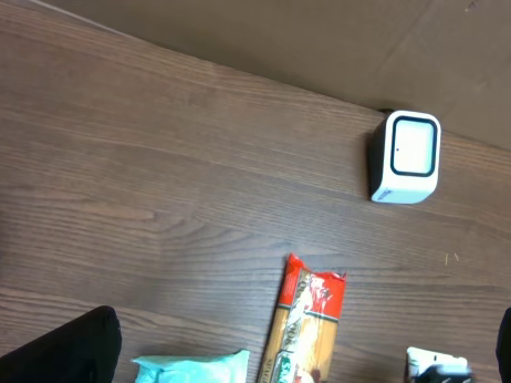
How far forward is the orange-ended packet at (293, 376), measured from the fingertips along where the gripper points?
The along-axis distance from the fingertips to the orange-ended packet at (293, 376) works out to 22.1 cm.
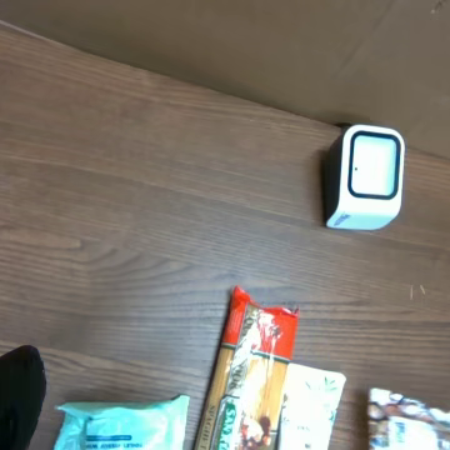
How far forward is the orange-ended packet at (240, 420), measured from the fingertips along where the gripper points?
The along-axis distance from the fingertips to the orange-ended packet at (240, 420) works out to 22.5 cm.
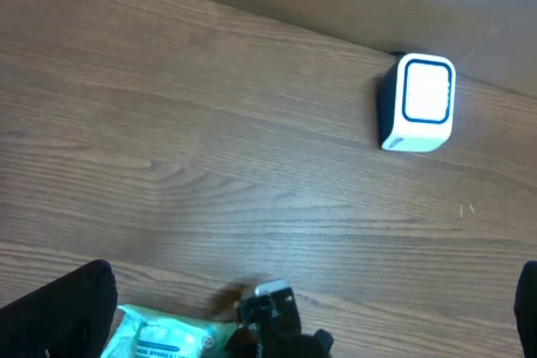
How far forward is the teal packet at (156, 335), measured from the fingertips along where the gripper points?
The along-axis distance from the fingertips to the teal packet at (156, 335) works out to 20.2 cm.
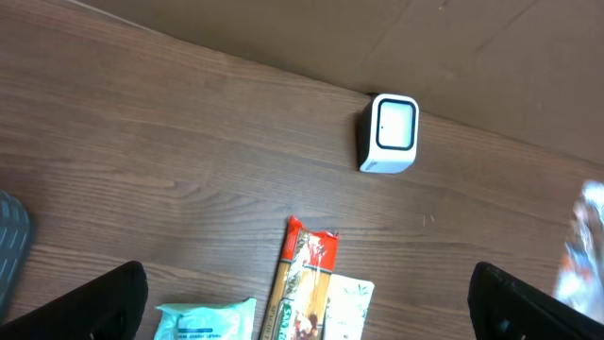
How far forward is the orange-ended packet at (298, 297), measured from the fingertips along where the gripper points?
The along-axis distance from the fingertips to the orange-ended packet at (298, 297) works out to 24.4 cm.
